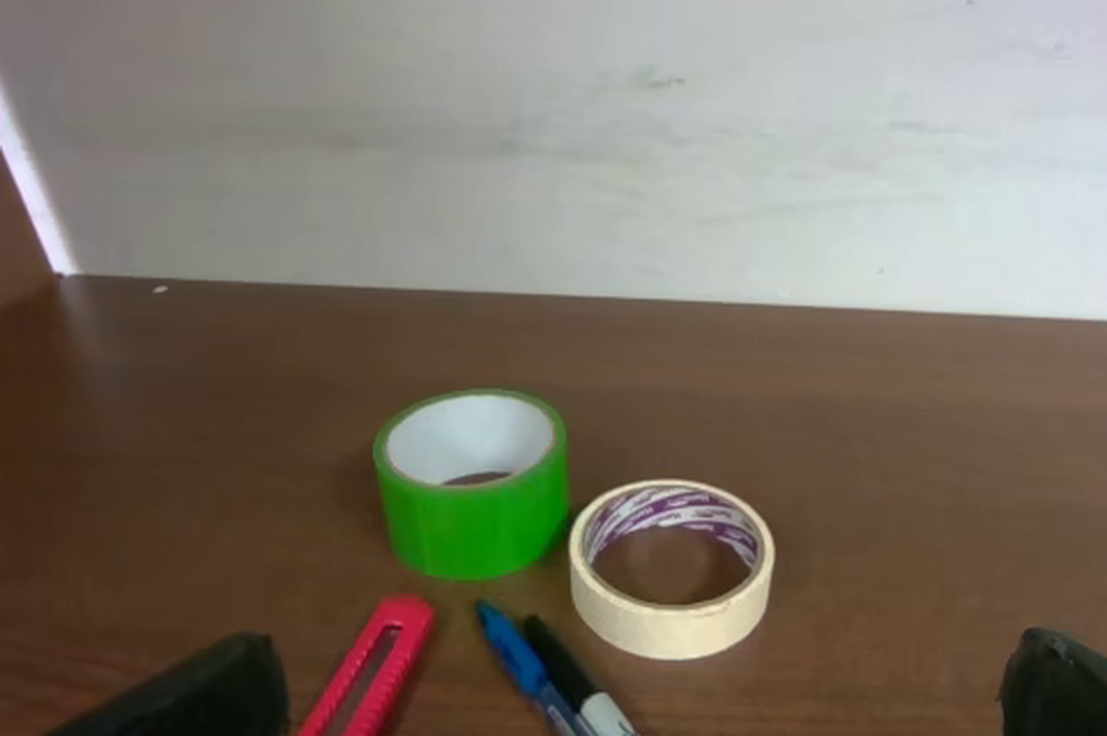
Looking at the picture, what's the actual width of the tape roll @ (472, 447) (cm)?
8.2

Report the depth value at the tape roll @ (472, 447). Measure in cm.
39.0

